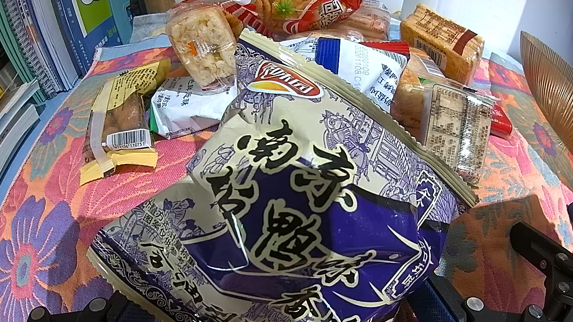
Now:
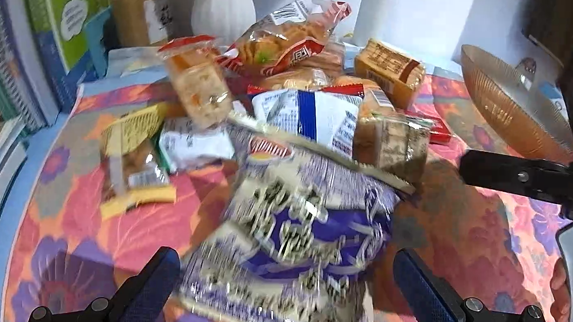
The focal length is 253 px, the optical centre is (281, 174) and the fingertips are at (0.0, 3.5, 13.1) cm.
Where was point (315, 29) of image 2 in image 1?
out of view
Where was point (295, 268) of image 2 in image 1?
[279, 277]
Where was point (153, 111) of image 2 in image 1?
[153, 67]
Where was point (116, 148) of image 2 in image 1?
[102, 103]
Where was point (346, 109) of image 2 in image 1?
[382, 62]
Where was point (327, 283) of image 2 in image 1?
[326, 314]
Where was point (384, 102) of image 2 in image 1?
[436, 72]
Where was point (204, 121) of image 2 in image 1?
[203, 75]
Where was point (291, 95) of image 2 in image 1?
[308, 42]
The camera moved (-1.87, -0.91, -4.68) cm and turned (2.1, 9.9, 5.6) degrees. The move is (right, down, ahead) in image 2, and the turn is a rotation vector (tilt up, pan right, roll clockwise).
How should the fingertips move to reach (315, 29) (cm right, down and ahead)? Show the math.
Match in image 1: out of view, so can't triangulate
Depth ≈ 19.0 cm
Right of the camera ≈ 2.9 cm
Down from the camera ≈ -12.5 cm
From the fingertips = (right, down, depth) − fingertips = (2.9, -12.5, 19.0) − (0.0, 3.5, 13.1) = (2.9, -16.0, 5.9) cm
Between the fingers? no
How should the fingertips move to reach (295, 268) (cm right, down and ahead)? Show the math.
Match in image 1: (279, 277)
Lens distortion: small
With the camera's turn undone = (279, 277) rotated by (-2.1, -9.9, -5.6) degrees = (245, 291)
Disparity in x = 245 − 295 = -50 px
Pixels from centre = 245 − 281 = -36 px
Depth = (focal length × move right − pixels from centre × move ahead) / disparity = (253 × (-1.87) − (-36) × (-4.68)) / (-50) = (-473.11 − 168.48) / (-50) = -641.59 / (-50) = 12.8 cm
Right of the camera ≈ 0.8 cm
Down from the camera ≈ 5.0 cm
From the fingertips = (right, down, depth) − fingertips = (0.8, 5.0, 12.8) − (0.0, 3.5, 13.1) = (0.8, 1.5, -0.3) cm
Between the fingers? maybe
